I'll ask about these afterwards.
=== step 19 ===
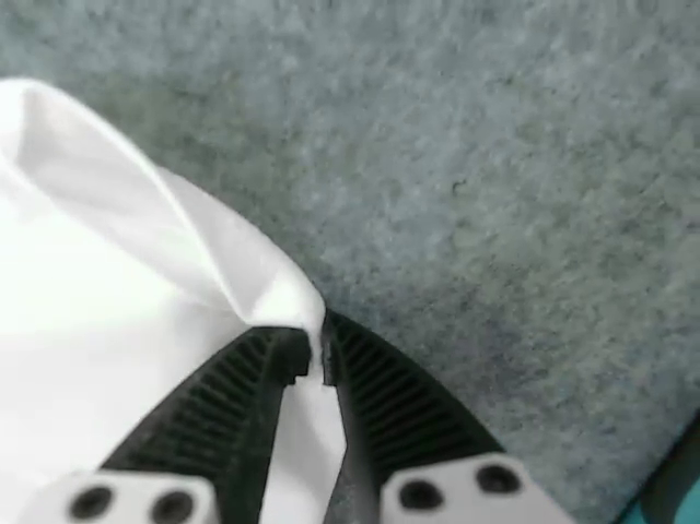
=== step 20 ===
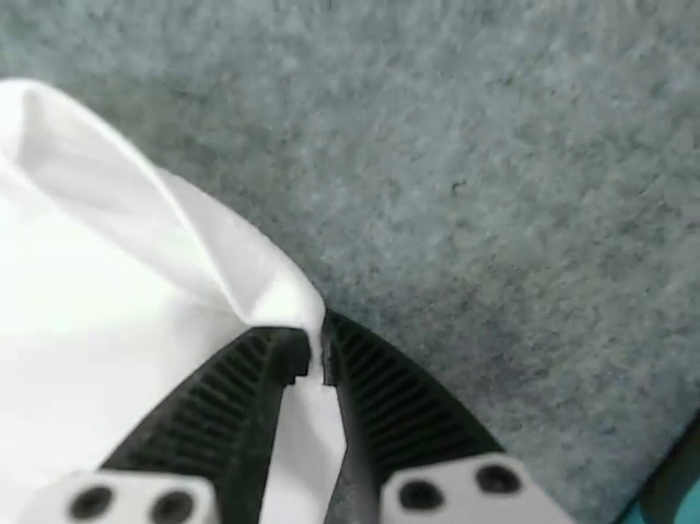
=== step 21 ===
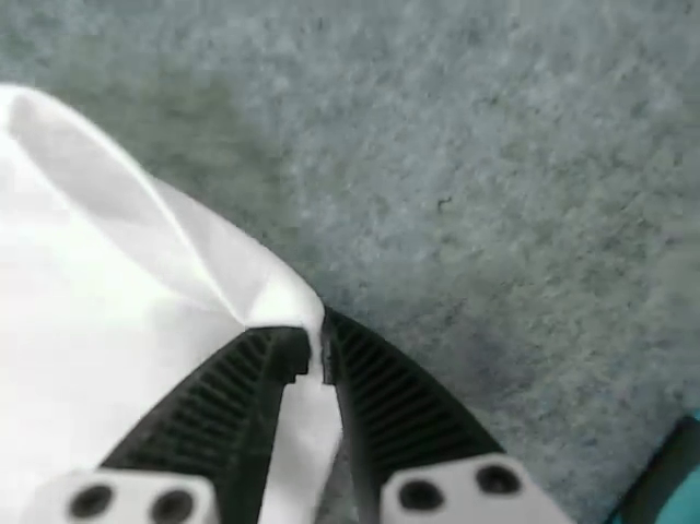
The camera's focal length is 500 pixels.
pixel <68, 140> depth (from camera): 10.0 centimetres
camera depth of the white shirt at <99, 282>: 11.4 centimetres
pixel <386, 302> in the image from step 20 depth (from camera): 11.9 centimetres
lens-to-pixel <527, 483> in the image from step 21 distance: 7.5 centimetres
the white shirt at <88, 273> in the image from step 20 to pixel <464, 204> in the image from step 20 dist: 8.6 centimetres
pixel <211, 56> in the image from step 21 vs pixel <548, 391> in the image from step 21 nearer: pixel <211, 56> in the image from step 21
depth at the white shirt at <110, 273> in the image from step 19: 11.3 centimetres
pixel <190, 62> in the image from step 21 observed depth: 10.1 centimetres
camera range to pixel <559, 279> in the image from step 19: 12.0 centimetres
